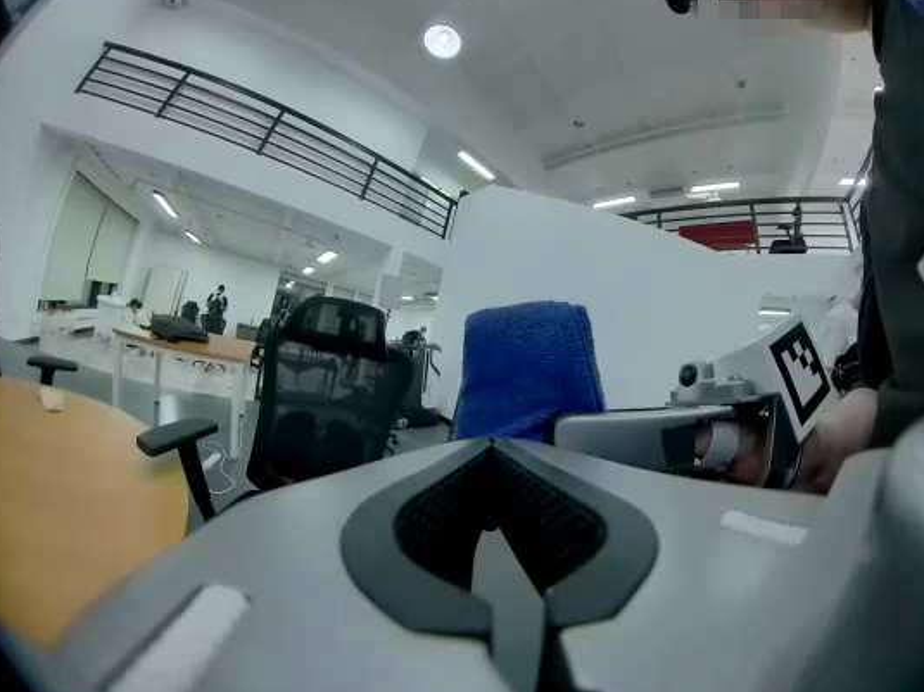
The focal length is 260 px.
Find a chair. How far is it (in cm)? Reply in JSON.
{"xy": [335, 382], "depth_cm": 76.9}
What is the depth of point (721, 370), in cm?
15.2
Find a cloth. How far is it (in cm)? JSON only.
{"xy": [529, 368], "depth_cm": 14.9}
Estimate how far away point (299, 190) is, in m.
2.704
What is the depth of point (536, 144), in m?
5.719
